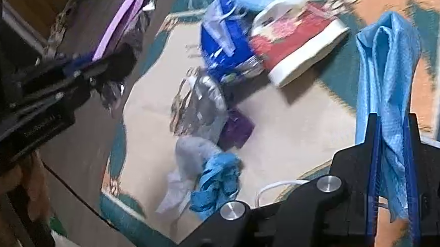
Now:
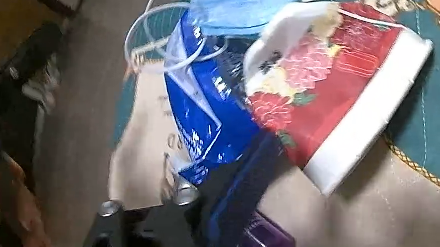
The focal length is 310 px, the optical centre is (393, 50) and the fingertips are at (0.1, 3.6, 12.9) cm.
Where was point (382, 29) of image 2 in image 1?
[325, 17]
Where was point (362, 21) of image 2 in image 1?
[316, 11]
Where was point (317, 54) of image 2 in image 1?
[290, 23]
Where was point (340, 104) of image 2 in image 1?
[293, 46]
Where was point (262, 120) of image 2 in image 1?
[256, 47]
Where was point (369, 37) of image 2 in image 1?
[317, 20]
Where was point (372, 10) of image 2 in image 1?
[323, 8]
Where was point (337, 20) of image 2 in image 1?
[304, 8]
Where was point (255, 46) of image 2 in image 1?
[262, 12]
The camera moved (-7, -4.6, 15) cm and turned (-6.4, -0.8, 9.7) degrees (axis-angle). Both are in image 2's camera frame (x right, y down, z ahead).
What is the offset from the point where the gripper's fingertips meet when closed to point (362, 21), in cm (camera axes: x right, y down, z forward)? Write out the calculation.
Same point in image 1: (316, 11)
Lens distortion: too large to triangulate
Depth by eye ≈ 16.7 cm
Right of the camera = (x - centre x) × depth / focal length = (362 - 393) × 16.7 / 310 = -1.7 cm
Down from the camera = (y - centre y) × depth / focal length = (21 - 50) × 16.7 / 310 = -1.6 cm
Offset = (right, down, depth) - fingertips = (-1.7, -1.6, 16.7) - (0.1, 3.6, 12.9) = (-1.8, -5.2, 3.8) cm
Would closing now pinch that exact spot? no
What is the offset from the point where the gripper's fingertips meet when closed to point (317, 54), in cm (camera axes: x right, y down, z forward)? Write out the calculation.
Same point in image 1: (290, 23)
Lens distortion: small
With the camera's turn undone = (290, 23) rotated by (6.4, 0.8, -9.7) degrees = (287, 6)
Disparity in y = 6 - 54 = -48 px
Pixels from centre = 6 - 50 = -44 px
Depth = (focal length × move down - pixels from centre × move ahead) / disparity = (310 × (-4.6) - (-44) × 15) / (-48) = (-1426 - (-660)) / (-48) = -766 / (-48) = 16.0 cm
Right of the camera = (x - centre x) × depth / focal length = (317 - 393) × 16.0 / 310 = -3.9 cm
Down from the camera = (y - centre y) × depth / focal length = (54 - 50) × 16.0 / 310 = 0.2 cm
Offset = (right, down, depth) - fingertips = (-3.9, 0.2, 16.0) - (0.1, 3.6, 12.9) = (-4.0, -3.4, 3.1) cm
Would closing now pinch that exact spot? no
